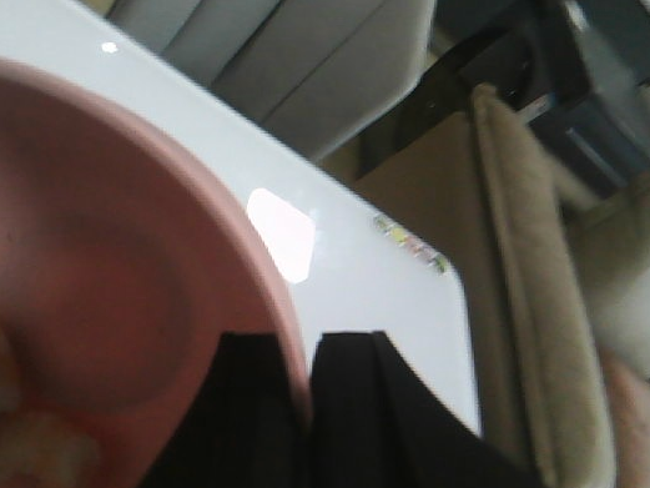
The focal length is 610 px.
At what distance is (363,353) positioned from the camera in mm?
109

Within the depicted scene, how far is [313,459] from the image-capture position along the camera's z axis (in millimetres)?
94

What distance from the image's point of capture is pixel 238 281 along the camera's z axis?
146mm

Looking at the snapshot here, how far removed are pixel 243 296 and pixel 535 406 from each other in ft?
3.79

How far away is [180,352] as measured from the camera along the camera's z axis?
16.9 cm

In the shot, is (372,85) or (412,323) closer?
(412,323)

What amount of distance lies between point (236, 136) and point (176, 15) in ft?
1.42

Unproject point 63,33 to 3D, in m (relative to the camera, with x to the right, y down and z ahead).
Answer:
(-0.246, -0.198, 0.559)

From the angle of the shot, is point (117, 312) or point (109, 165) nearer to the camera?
point (109, 165)

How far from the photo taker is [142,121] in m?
0.12

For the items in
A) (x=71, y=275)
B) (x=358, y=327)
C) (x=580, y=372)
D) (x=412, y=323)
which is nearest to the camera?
(x=71, y=275)

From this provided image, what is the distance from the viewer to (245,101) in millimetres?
1164

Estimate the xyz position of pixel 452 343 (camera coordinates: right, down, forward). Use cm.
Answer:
(16.0, 12.5, 79.4)

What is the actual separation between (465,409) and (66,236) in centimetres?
64.9

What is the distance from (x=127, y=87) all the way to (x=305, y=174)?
0.775 feet

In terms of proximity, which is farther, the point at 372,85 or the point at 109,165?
the point at 372,85

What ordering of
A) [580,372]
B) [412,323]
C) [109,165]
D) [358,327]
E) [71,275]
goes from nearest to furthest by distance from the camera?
[109,165] < [71,275] < [358,327] < [412,323] < [580,372]

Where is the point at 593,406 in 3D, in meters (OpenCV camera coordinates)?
(0.496, 0.299, 1.196)

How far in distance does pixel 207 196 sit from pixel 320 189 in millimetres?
633

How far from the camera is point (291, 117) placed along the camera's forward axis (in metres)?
1.15

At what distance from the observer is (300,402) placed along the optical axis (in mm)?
98

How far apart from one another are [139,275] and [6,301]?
0.04m

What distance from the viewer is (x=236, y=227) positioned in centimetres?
11.4
